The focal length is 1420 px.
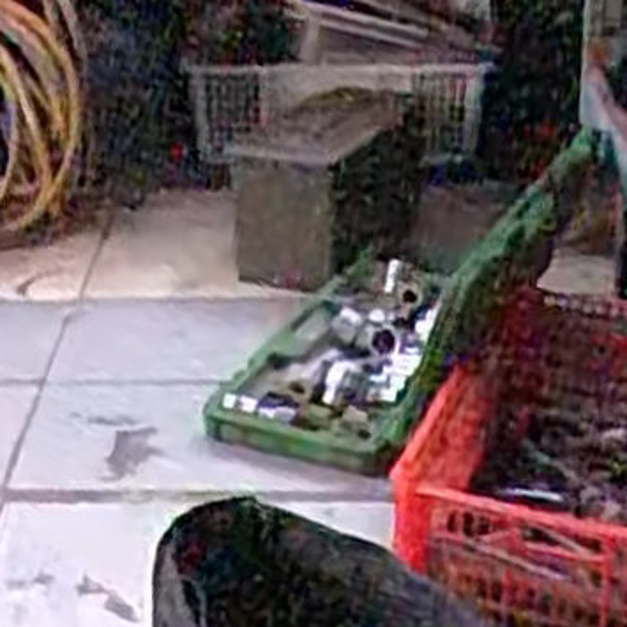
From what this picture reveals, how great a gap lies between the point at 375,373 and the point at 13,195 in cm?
66.4

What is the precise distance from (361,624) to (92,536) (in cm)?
41.3

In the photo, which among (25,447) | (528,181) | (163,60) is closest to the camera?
(25,447)

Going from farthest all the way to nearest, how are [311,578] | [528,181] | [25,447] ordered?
[528,181] > [25,447] > [311,578]

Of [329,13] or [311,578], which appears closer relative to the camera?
[311,578]

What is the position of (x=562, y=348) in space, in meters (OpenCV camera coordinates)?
(0.260, 0.037, 1.510)

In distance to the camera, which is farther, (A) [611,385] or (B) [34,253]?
(B) [34,253]

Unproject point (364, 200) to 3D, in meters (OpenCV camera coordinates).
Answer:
(0.068, -0.151, 1.919)

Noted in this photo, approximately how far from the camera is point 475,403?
1.509 meters

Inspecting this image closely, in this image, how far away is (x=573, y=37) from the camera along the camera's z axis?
1398 mm

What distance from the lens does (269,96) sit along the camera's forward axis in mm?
1911

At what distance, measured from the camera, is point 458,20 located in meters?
1.621

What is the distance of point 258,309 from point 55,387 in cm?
27.6

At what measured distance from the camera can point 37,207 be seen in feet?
6.258

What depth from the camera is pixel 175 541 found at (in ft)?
3.321

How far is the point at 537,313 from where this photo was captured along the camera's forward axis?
154.8cm

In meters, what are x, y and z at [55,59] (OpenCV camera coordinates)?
(-0.322, -0.318, 1.761)

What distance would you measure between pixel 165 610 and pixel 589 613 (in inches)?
14.51

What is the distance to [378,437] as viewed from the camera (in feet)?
4.641

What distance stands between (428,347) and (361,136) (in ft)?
1.346

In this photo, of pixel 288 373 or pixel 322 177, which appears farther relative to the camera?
pixel 322 177

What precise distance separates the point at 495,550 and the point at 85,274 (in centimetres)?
79.0

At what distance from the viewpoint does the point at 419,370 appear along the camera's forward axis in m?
1.500
